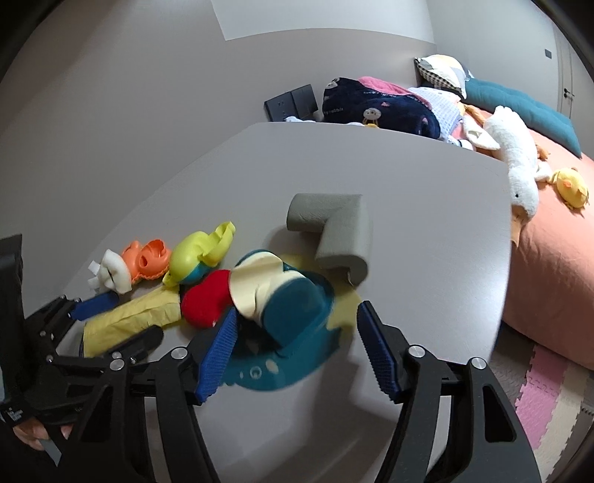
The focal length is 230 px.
Q: Is the surface at (x=340, y=296) nearer to the point the photo was taken from than the surface at (x=171, y=169)? (Y/N)
A: Y
Q: Which would the camera see as farther away: the teal cut-out sheet or the surface at (x=225, y=112)? Reply in plain English.
A: My answer is the surface at (x=225, y=112).
